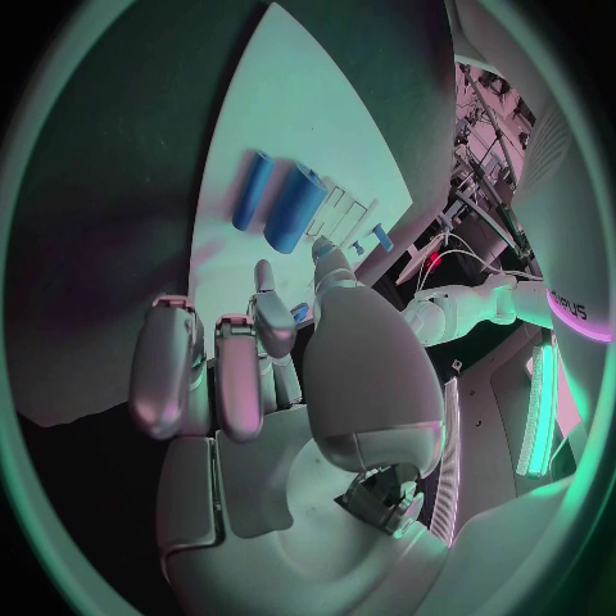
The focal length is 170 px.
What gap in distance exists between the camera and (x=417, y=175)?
0.786 ft

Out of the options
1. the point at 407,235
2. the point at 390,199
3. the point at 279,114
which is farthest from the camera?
the point at 407,235

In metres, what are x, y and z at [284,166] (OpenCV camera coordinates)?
(-0.016, -0.089, 0.119)

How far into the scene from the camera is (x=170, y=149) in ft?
0.218

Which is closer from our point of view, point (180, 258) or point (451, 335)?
point (180, 258)

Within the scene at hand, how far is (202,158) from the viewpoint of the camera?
83 millimetres

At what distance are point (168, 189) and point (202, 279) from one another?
85 mm

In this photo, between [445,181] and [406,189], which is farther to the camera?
[445,181]

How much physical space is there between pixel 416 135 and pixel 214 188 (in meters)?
0.252

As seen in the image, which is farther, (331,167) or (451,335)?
(451,335)

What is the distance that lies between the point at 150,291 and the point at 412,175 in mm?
386

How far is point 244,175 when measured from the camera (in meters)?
0.107

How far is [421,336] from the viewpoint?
336 mm

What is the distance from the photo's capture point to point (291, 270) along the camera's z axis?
247 mm

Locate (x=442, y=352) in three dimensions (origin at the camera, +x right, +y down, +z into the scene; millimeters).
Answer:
(2249, 592, 2255)

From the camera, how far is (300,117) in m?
0.094

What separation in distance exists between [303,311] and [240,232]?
0.257 meters

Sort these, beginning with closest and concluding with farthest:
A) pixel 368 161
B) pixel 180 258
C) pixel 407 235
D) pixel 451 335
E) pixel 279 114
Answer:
pixel 279 114, pixel 180 258, pixel 368 161, pixel 451 335, pixel 407 235

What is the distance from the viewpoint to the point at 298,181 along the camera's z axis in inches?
4.52

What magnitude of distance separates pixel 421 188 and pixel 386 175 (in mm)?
178

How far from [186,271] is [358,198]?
21.0 cm

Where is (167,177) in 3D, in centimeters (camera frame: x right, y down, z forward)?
(-8.6, -6.5, 7.7)

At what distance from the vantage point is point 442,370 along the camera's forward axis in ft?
7.460
